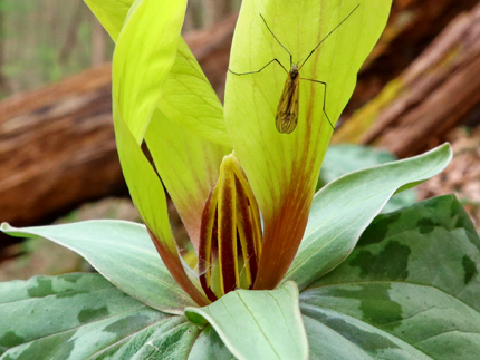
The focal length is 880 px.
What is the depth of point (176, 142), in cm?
12.3
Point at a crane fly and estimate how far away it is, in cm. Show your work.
Position in the image: (293, 83)
Endpoints: (278, 130), (358, 3)
Apparent span = sqrt((358 - 278)^2 + (130 - 3)^2) = 150 px
Real span ≈ 1.8 cm
Distance from the camera = focal length * real span / apparent span = 880 * 1.8 / 150 = 10.6 cm
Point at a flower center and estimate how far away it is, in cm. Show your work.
Position in the image: (229, 233)
Endpoints: (221, 295), (233, 154)
Apparent span = sqrt((233 - 221)^2 + (295 - 154)^2) = 142 px
Real span ≈ 1.9 cm
Distance from the camera = focal length * real span / apparent span = 880 * 1.9 / 142 = 11.8 cm
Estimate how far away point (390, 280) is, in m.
0.120
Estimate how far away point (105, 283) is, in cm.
12.1
